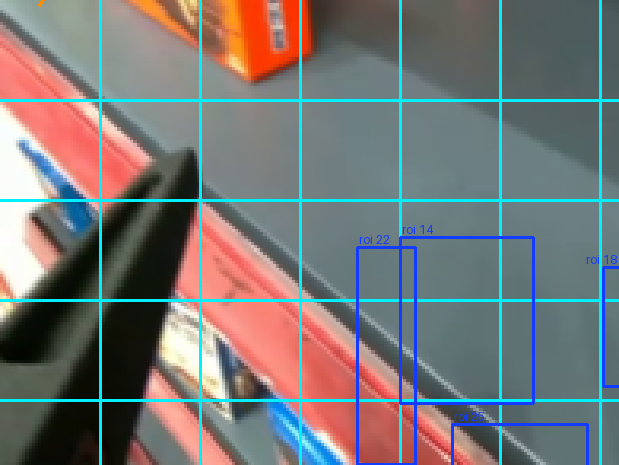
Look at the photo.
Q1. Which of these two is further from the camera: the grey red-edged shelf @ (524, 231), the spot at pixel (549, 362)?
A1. grey red-edged shelf @ (524, 231)

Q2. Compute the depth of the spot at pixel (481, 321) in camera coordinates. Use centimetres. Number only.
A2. 21.6

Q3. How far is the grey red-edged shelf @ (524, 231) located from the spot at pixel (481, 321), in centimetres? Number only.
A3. 4.6

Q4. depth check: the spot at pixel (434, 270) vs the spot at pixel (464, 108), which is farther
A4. spot at pixel (464, 108)

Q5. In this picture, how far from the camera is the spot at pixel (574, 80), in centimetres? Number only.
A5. 29.9

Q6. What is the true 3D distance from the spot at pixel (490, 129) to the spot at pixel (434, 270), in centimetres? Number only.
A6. 8.6

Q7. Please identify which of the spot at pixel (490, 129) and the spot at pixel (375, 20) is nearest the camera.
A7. spot at pixel (490, 129)

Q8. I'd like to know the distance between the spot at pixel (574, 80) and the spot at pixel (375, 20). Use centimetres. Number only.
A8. 11.9

